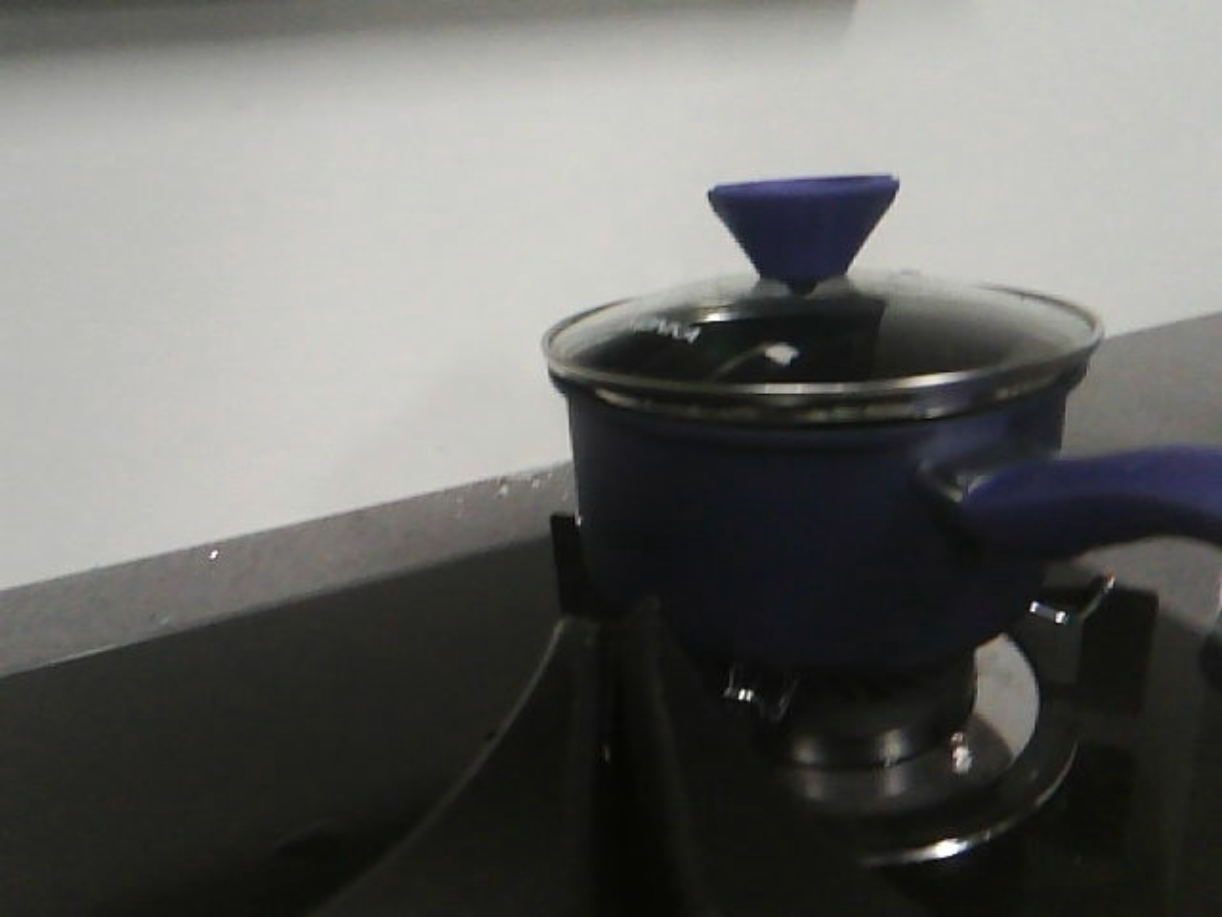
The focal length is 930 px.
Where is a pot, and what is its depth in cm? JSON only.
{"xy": [821, 472], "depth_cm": 24.2}
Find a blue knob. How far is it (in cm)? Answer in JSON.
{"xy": [799, 228], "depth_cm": 27.5}
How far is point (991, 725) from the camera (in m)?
0.310
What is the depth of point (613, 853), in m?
0.083
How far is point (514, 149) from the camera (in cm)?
51.2
